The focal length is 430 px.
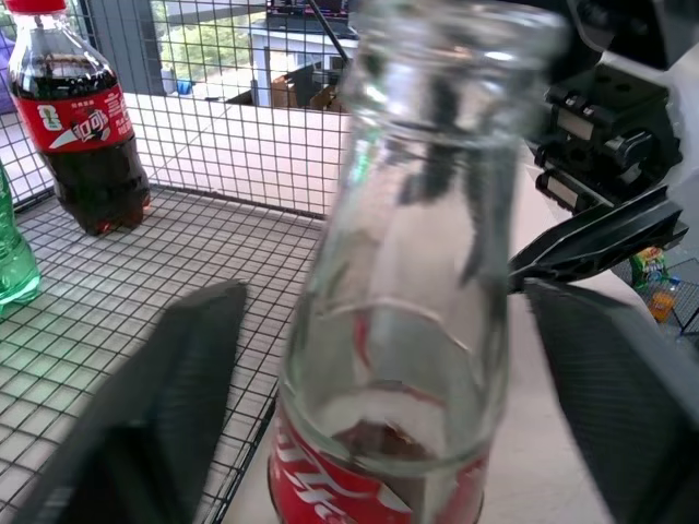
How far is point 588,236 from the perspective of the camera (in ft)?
0.517

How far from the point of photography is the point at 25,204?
1.106 ft

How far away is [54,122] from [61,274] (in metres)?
0.094

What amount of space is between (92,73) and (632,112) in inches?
11.39

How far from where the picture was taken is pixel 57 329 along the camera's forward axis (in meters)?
0.237

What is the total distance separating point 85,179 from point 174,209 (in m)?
0.072

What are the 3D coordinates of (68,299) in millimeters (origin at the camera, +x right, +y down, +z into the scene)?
(-169, 21, 257)

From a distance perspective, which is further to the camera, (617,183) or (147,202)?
(147,202)

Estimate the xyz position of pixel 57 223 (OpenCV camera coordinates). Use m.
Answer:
(-0.220, -0.031, 0.322)

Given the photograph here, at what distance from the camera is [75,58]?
0.842 feet

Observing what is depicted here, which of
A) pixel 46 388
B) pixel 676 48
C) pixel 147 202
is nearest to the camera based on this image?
pixel 676 48

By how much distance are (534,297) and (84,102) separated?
283 millimetres

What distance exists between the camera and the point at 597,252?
15.3cm

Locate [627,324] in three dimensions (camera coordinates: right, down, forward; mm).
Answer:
(47, 10, 72)

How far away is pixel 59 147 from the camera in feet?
0.887

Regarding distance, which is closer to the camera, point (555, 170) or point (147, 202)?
point (555, 170)

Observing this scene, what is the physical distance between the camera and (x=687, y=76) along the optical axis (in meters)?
0.152

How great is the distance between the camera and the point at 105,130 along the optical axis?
10.89 inches

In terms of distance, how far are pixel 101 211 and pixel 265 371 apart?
0.189 meters

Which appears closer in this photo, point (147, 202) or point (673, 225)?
point (673, 225)

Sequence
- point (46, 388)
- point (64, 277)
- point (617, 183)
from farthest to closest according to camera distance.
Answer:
point (64, 277) → point (46, 388) → point (617, 183)

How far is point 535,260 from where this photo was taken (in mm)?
154

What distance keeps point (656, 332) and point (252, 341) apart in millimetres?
193
